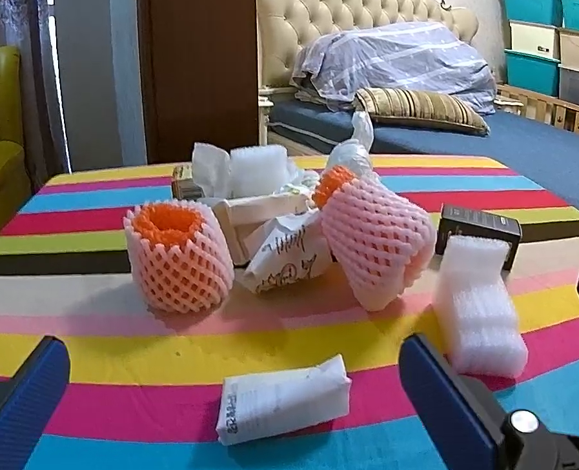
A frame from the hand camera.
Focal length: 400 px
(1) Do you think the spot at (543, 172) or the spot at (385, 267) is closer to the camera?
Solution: spot at (385, 267)
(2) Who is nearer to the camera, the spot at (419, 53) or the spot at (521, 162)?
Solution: spot at (521, 162)
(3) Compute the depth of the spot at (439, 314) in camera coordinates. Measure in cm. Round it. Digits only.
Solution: 29
